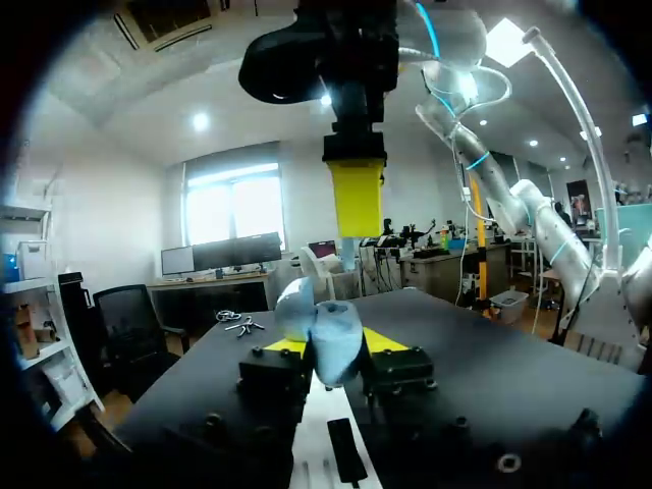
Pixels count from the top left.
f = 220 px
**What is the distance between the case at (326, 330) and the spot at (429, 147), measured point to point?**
3.52 m.

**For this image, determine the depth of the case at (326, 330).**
0.10 m.

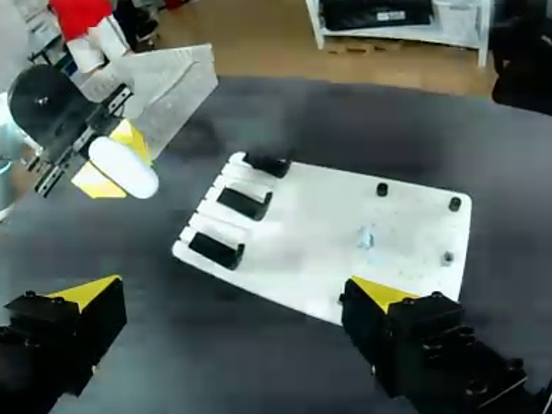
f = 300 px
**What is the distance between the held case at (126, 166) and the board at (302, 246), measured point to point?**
0.18 m.

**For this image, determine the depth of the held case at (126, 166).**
0.18 m.

